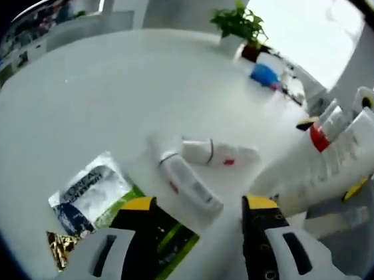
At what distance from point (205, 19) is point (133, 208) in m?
2.67

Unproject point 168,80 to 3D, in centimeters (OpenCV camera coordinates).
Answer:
(-4.5, -14.4, 31.8)

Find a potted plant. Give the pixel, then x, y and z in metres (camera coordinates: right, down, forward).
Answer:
(237,20), at (0.284, -0.695, 0.559)

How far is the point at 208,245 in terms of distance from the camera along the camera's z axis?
0.13m

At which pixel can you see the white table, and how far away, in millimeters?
(101, 100), 228 millimeters

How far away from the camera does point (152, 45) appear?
19.50 inches

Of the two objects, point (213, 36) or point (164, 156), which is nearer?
point (164, 156)

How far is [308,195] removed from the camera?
7.5 cm

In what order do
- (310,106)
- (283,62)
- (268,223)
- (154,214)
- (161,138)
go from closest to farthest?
(268,223), (154,214), (161,138), (283,62), (310,106)

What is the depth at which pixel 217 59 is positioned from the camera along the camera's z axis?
53.6 centimetres

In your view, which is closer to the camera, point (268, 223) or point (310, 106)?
point (268, 223)

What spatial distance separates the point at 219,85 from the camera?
365mm

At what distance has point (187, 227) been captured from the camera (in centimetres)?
13.9

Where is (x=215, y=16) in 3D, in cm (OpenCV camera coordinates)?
(16.5, -76.0, 60.6)

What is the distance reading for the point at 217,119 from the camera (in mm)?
265

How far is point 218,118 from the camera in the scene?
0.885 ft

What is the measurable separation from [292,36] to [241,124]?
2.15 m

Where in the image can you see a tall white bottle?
(332,165)

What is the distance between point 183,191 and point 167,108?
0.15 m

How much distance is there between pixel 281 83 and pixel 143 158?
67.6 centimetres
